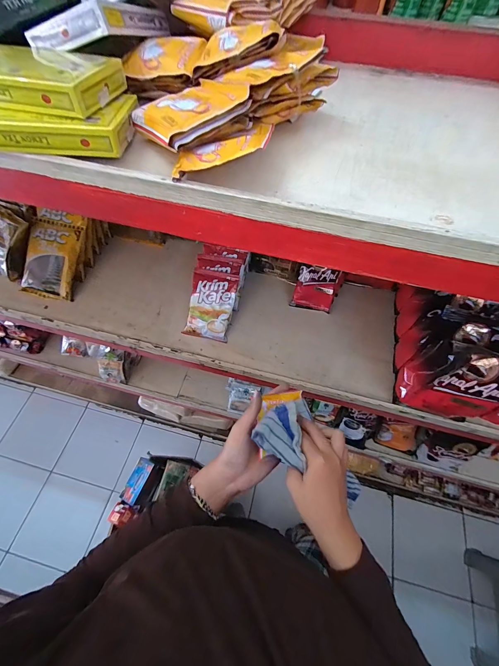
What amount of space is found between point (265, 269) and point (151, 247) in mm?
323

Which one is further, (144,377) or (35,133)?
(144,377)

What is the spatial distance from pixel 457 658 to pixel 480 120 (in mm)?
1699

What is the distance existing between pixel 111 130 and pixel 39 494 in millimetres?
1593

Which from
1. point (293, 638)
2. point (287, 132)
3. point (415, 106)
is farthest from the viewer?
point (415, 106)

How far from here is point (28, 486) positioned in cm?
134.1

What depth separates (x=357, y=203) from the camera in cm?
28.4

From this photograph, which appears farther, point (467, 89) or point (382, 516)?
point (382, 516)

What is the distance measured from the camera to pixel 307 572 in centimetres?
29.2

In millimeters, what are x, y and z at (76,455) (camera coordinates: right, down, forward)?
(-835, 592, 1398)

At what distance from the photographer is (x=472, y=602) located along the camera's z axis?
1115 millimetres

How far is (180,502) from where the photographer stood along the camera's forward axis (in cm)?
37.0

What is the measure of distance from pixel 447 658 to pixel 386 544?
1.287ft

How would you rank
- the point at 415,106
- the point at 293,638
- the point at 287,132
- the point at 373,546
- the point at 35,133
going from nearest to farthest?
the point at 293,638
the point at 35,133
the point at 287,132
the point at 415,106
the point at 373,546

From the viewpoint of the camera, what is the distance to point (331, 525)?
0.33 metres

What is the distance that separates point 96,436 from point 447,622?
1676 mm

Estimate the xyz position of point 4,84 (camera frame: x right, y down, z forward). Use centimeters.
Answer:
(-22.1, -22.4, 26.2)

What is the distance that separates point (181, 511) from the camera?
1.192ft

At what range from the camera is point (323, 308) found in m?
0.69

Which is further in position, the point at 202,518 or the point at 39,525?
the point at 39,525

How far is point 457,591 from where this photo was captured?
3.794 ft

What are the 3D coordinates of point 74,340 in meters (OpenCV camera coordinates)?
(-0.609, 0.027, 1.007)

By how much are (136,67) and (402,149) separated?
320 millimetres
